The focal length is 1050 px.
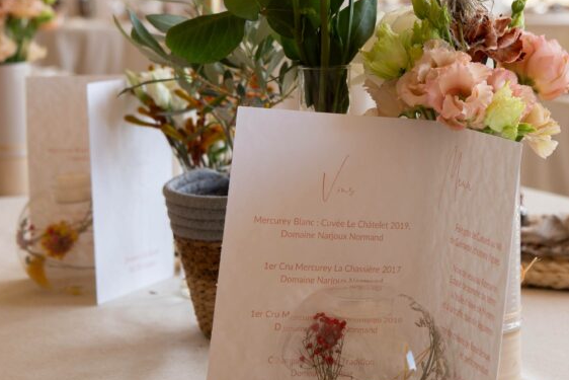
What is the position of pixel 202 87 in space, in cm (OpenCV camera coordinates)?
(-8, -10, 105)

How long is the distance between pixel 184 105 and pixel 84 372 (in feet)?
1.14

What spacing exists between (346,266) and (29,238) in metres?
0.58

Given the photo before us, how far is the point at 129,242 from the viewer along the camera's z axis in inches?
47.7

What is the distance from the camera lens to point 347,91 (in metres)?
0.86

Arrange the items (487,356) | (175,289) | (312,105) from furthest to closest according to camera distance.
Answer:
1. (175,289)
2. (312,105)
3. (487,356)

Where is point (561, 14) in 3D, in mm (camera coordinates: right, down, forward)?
(1470, -930, 5547)

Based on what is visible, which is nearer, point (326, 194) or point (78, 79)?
point (326, 194)

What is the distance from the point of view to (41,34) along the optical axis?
5455 mm

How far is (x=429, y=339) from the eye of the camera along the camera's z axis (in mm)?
789

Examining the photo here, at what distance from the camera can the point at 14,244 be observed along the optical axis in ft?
4.85

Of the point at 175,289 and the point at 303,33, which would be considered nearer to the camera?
the point at 303,33

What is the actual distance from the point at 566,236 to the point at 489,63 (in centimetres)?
54

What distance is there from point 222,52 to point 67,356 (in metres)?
0.35

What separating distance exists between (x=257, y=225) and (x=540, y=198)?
2.93 ft

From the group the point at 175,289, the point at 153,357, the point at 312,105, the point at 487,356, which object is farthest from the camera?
the point at 175,289

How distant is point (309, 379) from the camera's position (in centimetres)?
80

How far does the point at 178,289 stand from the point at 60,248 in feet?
0.49

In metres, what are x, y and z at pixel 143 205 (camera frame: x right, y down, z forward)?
(-0.17, 0.02, 1.23)

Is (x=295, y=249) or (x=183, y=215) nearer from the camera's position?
(x=295, y=249)

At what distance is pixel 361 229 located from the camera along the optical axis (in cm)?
82

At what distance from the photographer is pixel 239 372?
824mm

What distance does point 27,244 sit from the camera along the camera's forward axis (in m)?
1.27
